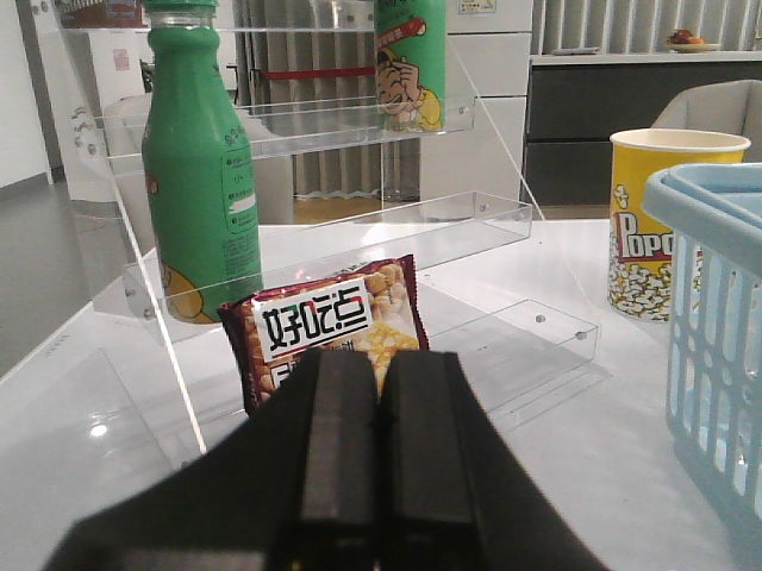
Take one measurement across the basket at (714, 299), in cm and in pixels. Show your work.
True span ≈ 20.9 cm
Edge pixels: (703, 164), (703, 493)
Apparent span = 493 - 164 = 329 px
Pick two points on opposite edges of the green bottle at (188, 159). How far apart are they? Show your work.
True span ≈ 6.5 cm
Edge pixels: (143, 166), (250, 151)
Apparent span = √((250 - 143)² + (166 - 151)²) = 108 px
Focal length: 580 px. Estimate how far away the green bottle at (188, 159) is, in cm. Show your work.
Depth = focal length × true span / apparent span = 580 × 6.5 / 108 = 34.9 cm
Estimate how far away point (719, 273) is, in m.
0.318
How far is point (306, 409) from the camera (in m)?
0.092
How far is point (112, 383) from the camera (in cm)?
50.7
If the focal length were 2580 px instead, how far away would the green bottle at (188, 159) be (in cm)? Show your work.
Depth = focal length × true span / apparent span = 2580 × 6.5 / 108 = 155.3 cm
